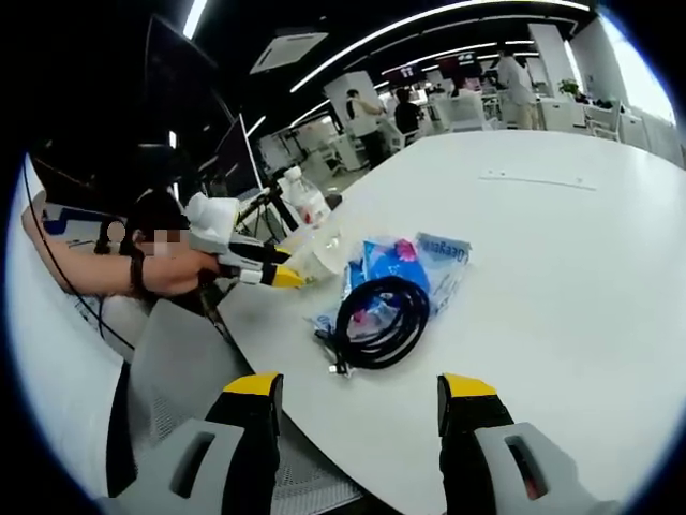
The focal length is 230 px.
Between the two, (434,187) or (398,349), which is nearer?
(398,349)

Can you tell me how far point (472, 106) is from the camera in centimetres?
172.0

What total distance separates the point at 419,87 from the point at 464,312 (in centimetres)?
379.8

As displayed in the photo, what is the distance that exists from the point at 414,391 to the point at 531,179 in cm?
48.0

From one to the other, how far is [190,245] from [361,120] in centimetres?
331.0

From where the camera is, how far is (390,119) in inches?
101.48

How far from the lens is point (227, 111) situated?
21.96 inches

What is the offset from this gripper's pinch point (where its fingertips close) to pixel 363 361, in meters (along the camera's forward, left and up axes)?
(0.084, 0.002, -0.035)

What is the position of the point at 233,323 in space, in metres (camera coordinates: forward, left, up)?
(0.412, 0.251, -0.112)

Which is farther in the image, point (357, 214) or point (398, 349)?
point (357, 214)

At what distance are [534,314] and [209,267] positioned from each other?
1.331 ft

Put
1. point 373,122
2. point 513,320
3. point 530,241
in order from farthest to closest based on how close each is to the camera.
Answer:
point 373,122 → point 530,241 → point 513,320

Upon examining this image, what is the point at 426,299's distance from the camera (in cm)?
23.6

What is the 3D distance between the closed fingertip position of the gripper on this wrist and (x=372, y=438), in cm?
10.4

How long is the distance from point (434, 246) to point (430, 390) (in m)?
0.19

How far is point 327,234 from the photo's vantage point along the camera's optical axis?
45.3cm

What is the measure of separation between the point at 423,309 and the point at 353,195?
1.726 ft

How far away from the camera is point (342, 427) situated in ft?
0.60

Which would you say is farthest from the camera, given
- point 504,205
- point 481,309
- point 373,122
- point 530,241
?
point 373,122

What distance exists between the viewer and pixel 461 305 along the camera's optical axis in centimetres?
23.4

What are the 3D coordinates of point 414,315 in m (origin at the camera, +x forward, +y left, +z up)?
(0.219, -0.060, -0.047)

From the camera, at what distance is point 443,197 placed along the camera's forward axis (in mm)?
436

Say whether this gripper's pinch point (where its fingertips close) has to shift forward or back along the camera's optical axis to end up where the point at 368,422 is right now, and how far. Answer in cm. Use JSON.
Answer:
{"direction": "forward", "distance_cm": 5.0}

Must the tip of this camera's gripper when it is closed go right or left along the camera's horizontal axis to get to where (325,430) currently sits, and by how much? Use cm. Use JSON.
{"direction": "left", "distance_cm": 4.0}

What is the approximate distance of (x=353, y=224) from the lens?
0.51 m

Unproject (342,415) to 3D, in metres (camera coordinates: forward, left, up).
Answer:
(0.192, 0.012, -0.146)

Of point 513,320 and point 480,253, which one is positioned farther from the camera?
point 480,253
